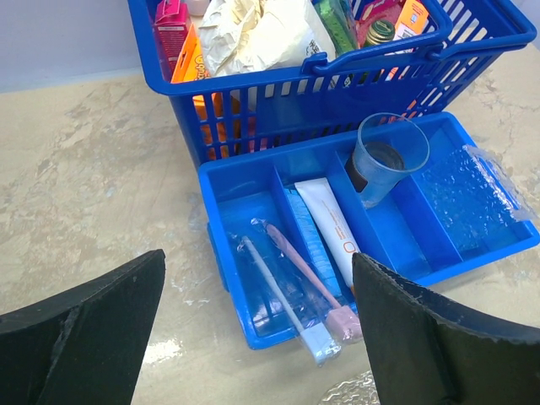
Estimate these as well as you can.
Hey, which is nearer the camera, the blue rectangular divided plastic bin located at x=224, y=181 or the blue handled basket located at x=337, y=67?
the blue handled basket
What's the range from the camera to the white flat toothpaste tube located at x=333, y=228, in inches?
about 15.8 in
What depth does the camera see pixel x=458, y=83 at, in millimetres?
about 383 mm
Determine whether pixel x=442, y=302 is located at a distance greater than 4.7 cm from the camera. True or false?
true
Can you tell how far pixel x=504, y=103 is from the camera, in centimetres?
about 58.8 cm
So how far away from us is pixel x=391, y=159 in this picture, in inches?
about 16.0 in
